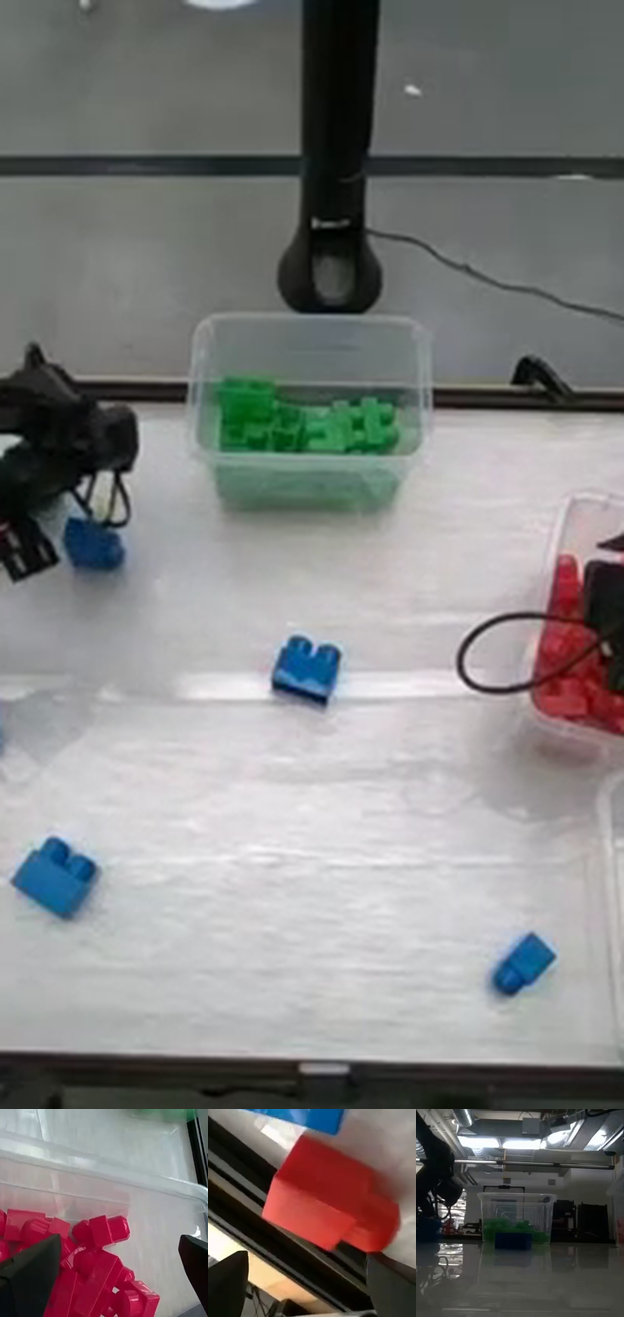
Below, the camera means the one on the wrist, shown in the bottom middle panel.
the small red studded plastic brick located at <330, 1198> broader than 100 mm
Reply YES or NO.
NO
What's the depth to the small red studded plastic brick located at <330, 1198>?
0.099 m
